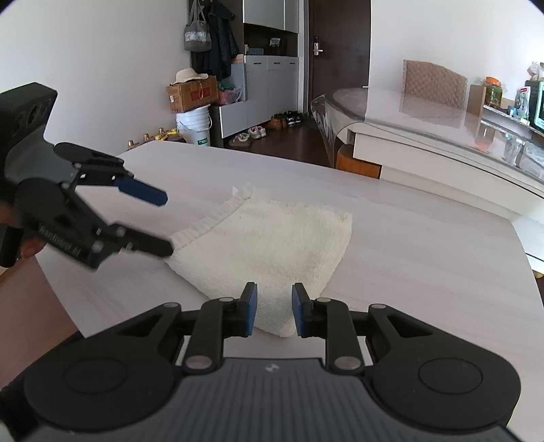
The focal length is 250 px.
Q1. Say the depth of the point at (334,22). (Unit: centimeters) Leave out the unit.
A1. 239.6

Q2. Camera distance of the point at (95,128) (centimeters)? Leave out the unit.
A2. 139.2

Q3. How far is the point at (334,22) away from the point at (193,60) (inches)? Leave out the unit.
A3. 77.6

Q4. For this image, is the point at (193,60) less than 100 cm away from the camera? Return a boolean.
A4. False

